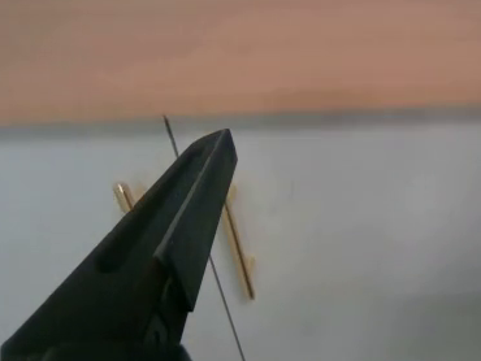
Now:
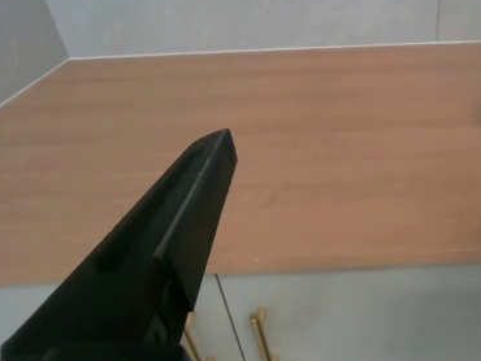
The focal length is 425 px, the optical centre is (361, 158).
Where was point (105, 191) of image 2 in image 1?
[39, 48]
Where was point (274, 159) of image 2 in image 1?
[251, 23]
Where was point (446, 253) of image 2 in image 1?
[466, 84]
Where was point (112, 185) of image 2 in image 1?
[49, 44]
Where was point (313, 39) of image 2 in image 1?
out of view
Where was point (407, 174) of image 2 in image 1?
[412, 31]
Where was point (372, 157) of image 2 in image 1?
[369, 20]
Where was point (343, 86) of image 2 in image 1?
out of view
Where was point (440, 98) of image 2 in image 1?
out of view
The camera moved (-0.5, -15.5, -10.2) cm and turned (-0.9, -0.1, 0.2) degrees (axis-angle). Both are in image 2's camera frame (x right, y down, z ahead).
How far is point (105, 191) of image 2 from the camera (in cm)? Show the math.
Match in image 1: (39, 48)
Lens distortion: small
Without the rotation = (39, 48) rotated by (0.9, 0.1, -0.2) degrees = (38, 42)
Disparity in y = 42 - 191 = -149 px
Pixels from centre = 42 - 158 = -116 px
Depth = (focal length * move down - pixels from centre * move ahead) / disparity = (425 * (-15.5) - (-116) * (-10.2)) / (-149) = (-6587.5 - 1183.2) / (-149) = -7770.7 / (-149) = 52.2 cm
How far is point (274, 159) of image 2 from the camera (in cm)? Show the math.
Match in image 1: (251, 23)
Lens distortion: small
Without the rotation = (251, 23) rotated by (0.9, 0.1, -0.2) degrees = (251, 16)
Disparity in y = 16 - 159 = -143 px
Pixels from centre = 16 - 158 = -142 px
Depth = (focal length * move down - pixels from centre * move ahead) / disparity = (425 * (-15.5) - (-142) * (-10.2)) / (-143) = (-6587.5 - 1448.4) / (-143) = -8035.9 / (-143) = 56.2 cm
